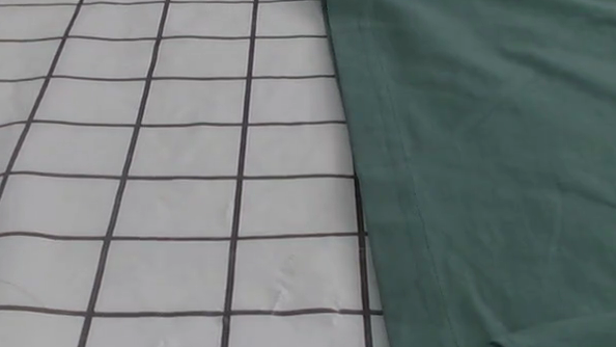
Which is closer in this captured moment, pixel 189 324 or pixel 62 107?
pixel 189 324

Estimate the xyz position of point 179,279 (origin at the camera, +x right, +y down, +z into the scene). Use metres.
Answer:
(-0.046, 0.038, 0.333)

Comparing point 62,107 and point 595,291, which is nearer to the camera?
point 595,291

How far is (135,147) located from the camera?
402mm

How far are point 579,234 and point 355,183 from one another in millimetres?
88

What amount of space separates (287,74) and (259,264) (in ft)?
0.453

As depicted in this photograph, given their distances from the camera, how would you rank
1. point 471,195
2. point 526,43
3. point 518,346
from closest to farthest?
point 518,346
point 471,195
point 526,43

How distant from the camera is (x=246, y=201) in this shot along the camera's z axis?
1.215 feet

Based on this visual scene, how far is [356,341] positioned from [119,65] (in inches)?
8.46

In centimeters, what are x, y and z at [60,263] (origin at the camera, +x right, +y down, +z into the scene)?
(-9.1, 3.3, 33.9)

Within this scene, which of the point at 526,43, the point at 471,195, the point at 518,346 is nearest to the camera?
the point at 518,346

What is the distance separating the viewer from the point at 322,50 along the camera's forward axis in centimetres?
47.0

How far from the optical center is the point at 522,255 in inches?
13.48

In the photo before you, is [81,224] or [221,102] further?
[221,102]

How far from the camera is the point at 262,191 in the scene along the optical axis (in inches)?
14.79

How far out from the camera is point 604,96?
0.430 metres

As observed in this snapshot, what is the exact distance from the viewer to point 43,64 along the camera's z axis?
46.1cm

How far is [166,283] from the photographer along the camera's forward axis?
13.01 inches

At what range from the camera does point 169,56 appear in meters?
0.467

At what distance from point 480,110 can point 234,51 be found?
0.419 ft

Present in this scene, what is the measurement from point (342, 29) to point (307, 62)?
0.106 ft

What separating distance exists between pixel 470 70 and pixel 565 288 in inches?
5.88

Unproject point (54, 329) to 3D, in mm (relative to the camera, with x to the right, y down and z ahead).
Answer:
(-86, 53, 311)
